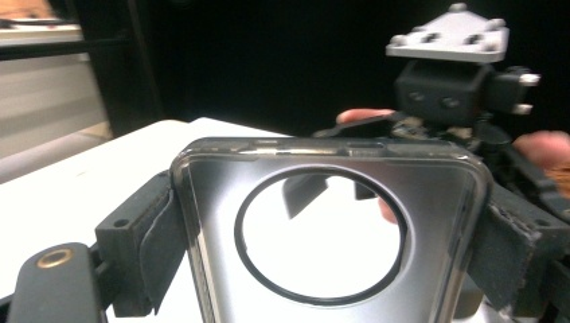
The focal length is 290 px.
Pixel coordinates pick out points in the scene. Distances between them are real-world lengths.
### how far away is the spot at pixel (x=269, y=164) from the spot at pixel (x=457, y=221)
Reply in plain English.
~5.0 cm

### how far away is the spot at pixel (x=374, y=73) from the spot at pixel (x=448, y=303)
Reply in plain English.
~110.3 cm

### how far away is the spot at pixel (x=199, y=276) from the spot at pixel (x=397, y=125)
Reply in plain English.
~16.0 cm

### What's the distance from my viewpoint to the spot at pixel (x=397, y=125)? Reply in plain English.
It's about 19.5 cm away.

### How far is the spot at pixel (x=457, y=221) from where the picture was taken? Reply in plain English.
About 7.4 cm from the camera.

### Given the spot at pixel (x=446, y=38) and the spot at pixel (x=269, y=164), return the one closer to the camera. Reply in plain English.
Looks like the spot at pixel (x=269, y=164).

